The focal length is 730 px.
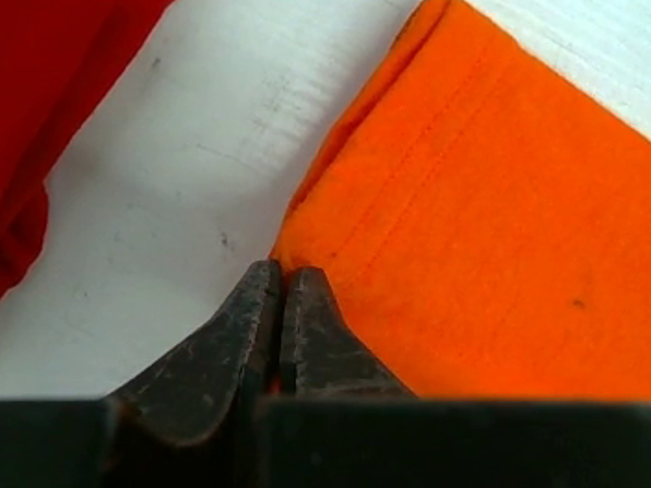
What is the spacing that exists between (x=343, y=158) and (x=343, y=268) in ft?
0.092

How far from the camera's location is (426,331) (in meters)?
0.191

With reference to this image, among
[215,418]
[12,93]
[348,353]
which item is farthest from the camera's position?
[12,93]

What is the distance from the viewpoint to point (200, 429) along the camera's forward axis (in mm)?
69

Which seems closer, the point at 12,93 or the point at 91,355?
the point at 12,93

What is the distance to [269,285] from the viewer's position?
5.13 inches

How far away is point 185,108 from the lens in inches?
7.32

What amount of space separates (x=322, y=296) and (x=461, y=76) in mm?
89

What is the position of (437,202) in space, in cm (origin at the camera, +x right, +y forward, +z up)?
(2.9, 18.7, 1.1)

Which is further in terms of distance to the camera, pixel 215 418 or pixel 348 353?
pixel 348 353

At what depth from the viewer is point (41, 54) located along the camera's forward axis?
0.517ft

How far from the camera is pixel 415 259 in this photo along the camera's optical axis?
0.188 m

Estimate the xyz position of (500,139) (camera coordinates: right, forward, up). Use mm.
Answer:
(46, 189, 27)

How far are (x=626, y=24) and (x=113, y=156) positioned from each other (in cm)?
14.3

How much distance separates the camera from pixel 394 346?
19.0 centimetres

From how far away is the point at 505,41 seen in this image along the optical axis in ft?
0.613

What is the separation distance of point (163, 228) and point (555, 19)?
11.9cm

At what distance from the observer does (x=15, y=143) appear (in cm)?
16.0

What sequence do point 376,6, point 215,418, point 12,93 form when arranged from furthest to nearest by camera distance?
point 376,6, point 12,93, point 215,418

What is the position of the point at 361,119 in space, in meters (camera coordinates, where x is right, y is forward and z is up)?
(0.009, 0.185, 0.032)

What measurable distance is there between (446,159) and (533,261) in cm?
3.6

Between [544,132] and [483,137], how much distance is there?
0.056ft

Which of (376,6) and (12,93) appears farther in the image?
(376,6)
